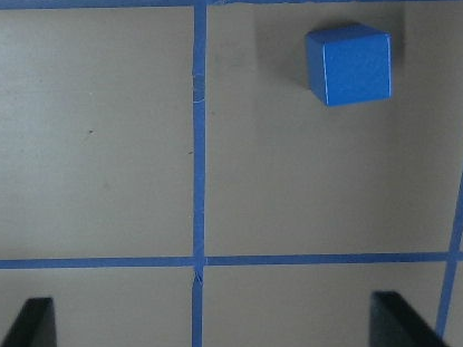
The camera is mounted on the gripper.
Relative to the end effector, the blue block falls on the right.
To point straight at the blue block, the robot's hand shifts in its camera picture up.
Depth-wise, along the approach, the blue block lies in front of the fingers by 22.5 centimeters.
